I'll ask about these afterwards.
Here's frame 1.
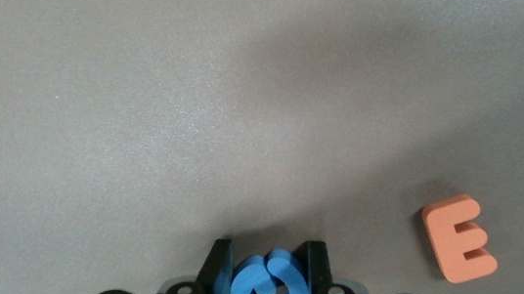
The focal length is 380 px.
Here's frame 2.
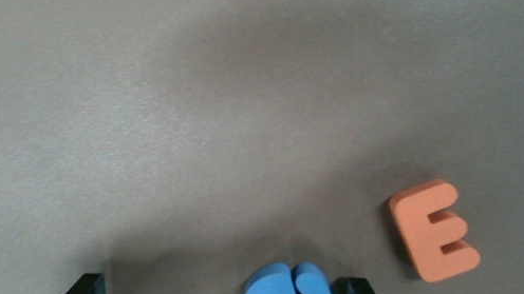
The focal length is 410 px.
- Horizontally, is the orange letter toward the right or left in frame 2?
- Right.
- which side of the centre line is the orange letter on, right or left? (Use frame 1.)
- Right.
